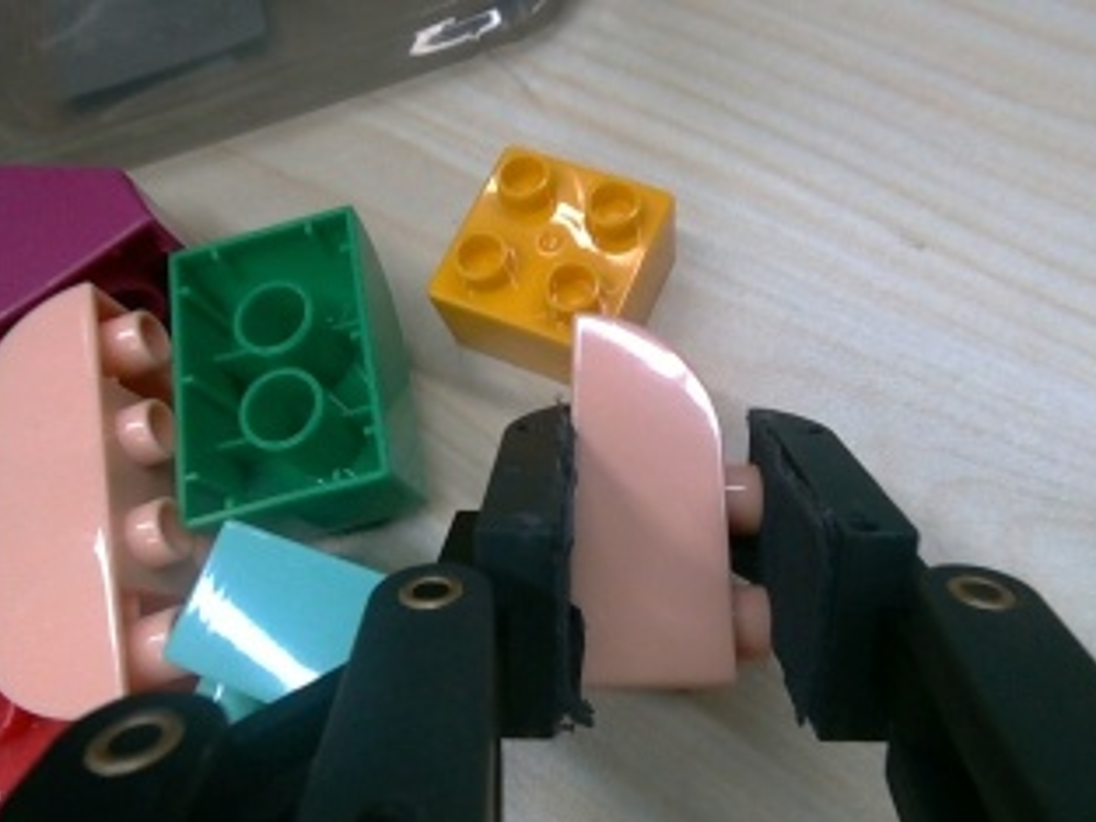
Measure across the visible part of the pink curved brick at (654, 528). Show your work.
Real size ≈ 4.2 cm
Edges: (654, 341), (654, 687)
Size in pixels = 687 − 341 = 346 px
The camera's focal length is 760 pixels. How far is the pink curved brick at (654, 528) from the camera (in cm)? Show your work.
Depth = focal length × real size ÷ size in pixels = 760 × 4.2 ÷ 346 = 9.2 cm
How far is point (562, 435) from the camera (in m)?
0.092
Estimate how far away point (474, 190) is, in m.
0.152
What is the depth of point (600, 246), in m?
0.123
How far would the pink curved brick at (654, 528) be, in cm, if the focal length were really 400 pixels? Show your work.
Depth = focal length × real size ÷ size in pixels = 400 × 4.2 ÷ 346 = 4.9 cm
